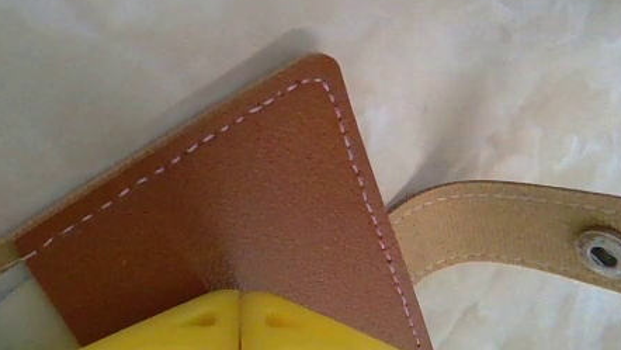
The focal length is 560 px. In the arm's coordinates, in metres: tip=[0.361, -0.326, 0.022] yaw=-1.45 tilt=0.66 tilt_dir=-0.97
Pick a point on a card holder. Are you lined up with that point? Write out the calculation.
Card holder: pixel (245, 198)
Where the gripper would land if it went straight down: (224, 308)
Error right in the picture ≈ 0.002 m
Error up in the picture ≈ 0.021 m
Picture right, in the arm's axes = (cos(yaw), sin(yaw)) = (cos(-1.45), sin(-1.45)) = (0.121, -0.993)
Picture up, in the arm's axes = (-sin(yaw), cos(yaw)) = (0.993, 0.121)
Move = error right × picture right + error up × picture up = 0.002 × (0.121, -0.993) + 0.021 × (0.993, 0.121) = (0.021, 0.001) m
Target = tip + move = (0.361, -0.326) + (0.021, 0.001) = (0.382, -0.325) m
Length of the move = √(0.021² + 0.001²) = 0.021 m
Lined up (within 0.02 m)? 0.021 ≥ 0.02, so no
